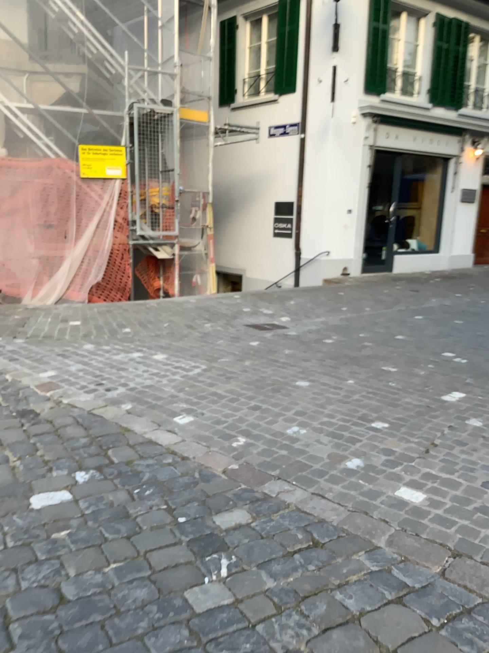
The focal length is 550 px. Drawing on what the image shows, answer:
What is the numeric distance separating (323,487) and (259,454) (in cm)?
45

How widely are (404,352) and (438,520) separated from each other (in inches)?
112

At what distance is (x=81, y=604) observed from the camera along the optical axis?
5.56 feet

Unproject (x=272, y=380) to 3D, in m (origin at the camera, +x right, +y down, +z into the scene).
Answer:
(0.22, 0.45, 4.07)

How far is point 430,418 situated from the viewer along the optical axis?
130 inches

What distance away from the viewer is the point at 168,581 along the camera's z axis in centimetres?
181

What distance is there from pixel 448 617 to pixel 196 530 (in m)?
0.94

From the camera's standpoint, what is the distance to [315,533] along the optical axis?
2.14 m

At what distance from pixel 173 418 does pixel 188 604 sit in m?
1.64

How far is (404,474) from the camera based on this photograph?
2596 millimetres

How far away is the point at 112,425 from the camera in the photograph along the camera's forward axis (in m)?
3.16

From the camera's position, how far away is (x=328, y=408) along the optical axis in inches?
137

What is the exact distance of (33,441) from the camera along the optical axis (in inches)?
114

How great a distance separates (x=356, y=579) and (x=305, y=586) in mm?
187

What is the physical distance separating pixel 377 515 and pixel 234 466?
74 centimetres

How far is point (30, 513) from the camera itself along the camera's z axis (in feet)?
7.28

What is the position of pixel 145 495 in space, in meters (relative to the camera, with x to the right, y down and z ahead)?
(-0.43, 0.77, 2.41)

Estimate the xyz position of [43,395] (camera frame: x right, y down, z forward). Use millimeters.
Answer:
(-1326, 503, 3617)
